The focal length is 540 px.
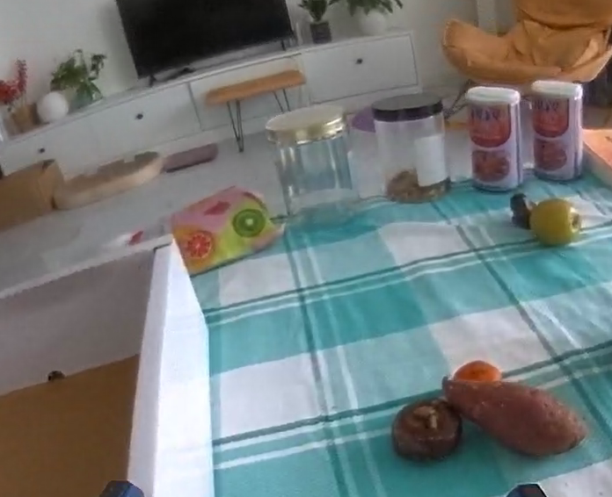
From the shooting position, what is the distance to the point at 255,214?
23.76 inches

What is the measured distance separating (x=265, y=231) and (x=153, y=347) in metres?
0.296

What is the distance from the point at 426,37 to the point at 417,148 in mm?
2524

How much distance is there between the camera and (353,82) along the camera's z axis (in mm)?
2781

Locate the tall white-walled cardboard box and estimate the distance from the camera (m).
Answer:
[173, 464], 0.260 m

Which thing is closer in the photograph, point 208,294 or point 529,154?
point 208,294

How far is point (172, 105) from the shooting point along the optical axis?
2.753 m

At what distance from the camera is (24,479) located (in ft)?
1.162

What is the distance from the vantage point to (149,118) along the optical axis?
276.9 cm

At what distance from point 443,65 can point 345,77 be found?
23.27 inches

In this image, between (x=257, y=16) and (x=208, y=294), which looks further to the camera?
(x=257, y=16)

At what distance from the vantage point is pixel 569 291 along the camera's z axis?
0.438 meters

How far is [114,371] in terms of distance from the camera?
0.452 metres

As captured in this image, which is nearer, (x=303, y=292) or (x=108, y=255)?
(x=108, y=255)

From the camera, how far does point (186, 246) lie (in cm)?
58.8

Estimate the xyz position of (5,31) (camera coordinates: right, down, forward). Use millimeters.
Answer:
(-1667, -1300, 2562)

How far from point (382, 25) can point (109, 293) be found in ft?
8.753

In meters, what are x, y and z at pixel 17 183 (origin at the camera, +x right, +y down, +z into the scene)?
(-1.484, -0.387, 2.526)
